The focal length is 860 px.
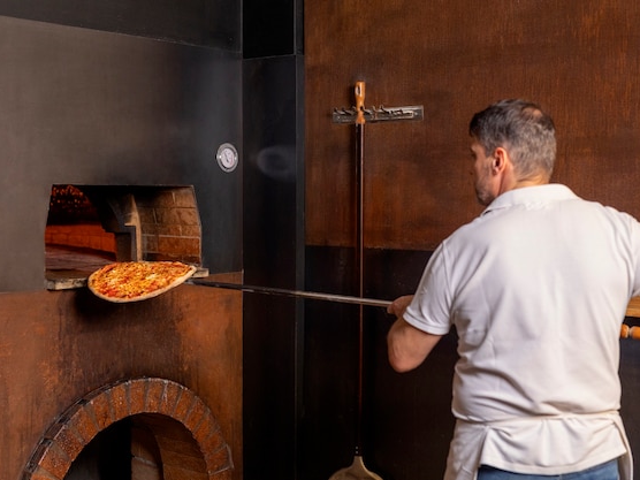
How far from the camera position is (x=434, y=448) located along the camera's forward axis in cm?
352

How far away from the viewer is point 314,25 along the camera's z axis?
3778mm

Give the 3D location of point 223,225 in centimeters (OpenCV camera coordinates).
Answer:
(-43, -7, 387)

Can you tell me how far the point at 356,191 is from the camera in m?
3.67

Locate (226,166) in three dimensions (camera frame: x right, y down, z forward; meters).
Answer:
(-0.42, -0.33, 3.85)

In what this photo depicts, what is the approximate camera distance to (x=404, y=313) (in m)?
2.09

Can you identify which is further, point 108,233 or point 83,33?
point 108,233

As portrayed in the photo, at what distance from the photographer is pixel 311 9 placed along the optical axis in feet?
12.4

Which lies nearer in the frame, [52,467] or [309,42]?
[52,467]

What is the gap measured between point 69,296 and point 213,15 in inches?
54.9

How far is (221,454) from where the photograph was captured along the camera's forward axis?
3885 mm

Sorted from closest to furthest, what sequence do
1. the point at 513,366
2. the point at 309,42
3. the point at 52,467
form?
the point at 513,366 → the point at 52,467 → the point at 309,42

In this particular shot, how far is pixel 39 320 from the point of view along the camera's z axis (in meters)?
3.18

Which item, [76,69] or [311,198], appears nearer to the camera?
[76,69]

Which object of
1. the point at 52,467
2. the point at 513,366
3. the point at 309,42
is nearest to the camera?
the point at 513,366

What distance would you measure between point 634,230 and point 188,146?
2.18m

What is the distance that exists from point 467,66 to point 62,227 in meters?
2.46

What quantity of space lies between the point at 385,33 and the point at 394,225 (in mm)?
798

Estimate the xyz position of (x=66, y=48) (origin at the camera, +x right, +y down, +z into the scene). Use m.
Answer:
(-0.95, -0.71, 3.20)

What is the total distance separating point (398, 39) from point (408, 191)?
63 cm

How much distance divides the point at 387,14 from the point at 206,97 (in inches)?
33.8

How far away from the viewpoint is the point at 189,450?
3.88 metres

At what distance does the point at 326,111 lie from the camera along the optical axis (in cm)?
377
